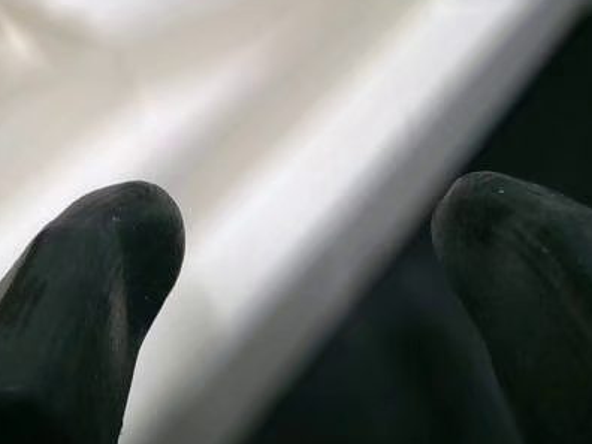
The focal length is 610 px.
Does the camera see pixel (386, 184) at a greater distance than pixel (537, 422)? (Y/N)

Y

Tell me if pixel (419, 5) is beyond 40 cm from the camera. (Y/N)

N

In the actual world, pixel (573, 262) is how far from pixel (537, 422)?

Approximately 2.0 cm.

